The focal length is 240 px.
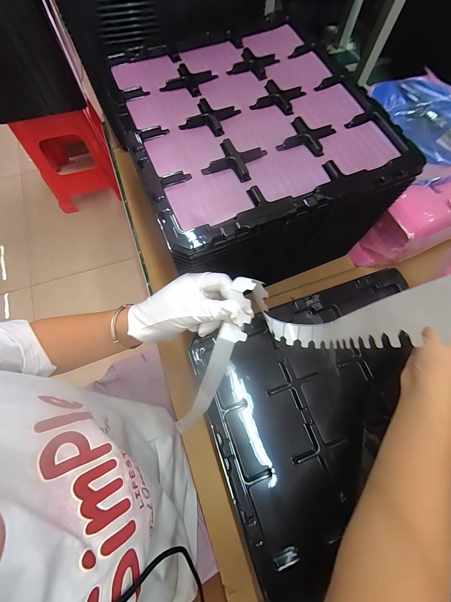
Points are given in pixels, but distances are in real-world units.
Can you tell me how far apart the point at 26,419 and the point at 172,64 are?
0.492 meters

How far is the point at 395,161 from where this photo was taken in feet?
1.002

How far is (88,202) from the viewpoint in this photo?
4.535ft

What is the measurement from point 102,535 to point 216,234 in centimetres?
29.5

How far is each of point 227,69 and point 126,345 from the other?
0.430 metres

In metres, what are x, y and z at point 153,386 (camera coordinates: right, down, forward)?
(-0.151, 0.179, 0.507)

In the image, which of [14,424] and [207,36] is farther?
[207,36]

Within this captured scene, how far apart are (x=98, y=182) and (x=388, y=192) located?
1403 millimetres

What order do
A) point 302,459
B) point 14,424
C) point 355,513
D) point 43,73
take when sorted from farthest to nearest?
point 43,73 → point 302,459 → point 355,513 → point 14,424

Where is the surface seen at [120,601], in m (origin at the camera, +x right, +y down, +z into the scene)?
(-0.083, 0.236, 0.191)

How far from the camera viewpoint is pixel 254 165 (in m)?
0.312

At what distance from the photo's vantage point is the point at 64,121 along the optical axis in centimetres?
97.8

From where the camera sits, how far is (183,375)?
40.8cm

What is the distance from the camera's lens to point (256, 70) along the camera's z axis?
36.8cm

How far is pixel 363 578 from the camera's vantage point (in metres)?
0.204

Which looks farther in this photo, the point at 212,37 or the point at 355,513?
the point at 212,37

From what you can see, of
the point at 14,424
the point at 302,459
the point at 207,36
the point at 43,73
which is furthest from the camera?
the point at 43,73

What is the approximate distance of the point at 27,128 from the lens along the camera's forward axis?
96.3 cm

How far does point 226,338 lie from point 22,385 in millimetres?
227

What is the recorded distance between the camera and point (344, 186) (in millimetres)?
290

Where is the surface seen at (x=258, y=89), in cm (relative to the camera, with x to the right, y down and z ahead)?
(4.7, -30.4, 34.9)

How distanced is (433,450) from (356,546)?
113mm

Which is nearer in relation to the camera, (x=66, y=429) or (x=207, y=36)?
(x=66, y=429)
